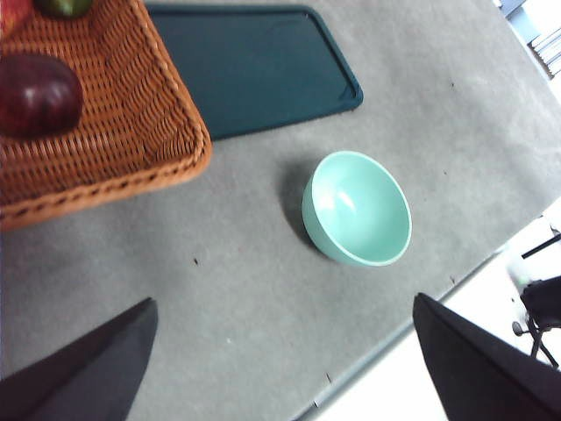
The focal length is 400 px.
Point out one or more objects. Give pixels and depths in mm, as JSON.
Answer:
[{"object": "dark flat tray", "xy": [254, 66], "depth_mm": 466}, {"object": "plum", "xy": [35, 92], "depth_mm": 267}, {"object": "empty teal bowl", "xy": [358, 208], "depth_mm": 450}]

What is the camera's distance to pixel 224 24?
46.9cm

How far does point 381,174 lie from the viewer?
1.395ft

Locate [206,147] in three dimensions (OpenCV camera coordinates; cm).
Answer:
(-6.5, -5.1, 31.8)

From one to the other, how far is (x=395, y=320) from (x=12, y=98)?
0.389 meters

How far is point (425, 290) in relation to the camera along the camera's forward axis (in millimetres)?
464

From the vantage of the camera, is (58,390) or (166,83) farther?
(166,83)

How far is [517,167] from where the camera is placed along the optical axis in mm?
672

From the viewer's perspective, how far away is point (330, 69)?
1.739ft

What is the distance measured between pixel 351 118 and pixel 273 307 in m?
0.275

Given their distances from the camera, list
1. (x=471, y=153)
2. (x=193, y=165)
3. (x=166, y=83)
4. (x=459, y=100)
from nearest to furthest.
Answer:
(x=193, y=165) < (x=166, y=83) < (x=471, y=153) < (x=459, y=100)

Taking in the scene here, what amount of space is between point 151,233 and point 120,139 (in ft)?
0.288

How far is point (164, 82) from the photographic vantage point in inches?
13.00

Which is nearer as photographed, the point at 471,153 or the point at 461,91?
the point at 471,153

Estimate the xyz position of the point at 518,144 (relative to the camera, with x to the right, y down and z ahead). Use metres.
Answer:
(0.407, -0.118, 0.704)

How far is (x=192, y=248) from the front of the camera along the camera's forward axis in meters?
0.349

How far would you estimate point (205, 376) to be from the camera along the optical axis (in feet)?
1.033

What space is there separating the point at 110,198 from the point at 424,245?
1.204ft
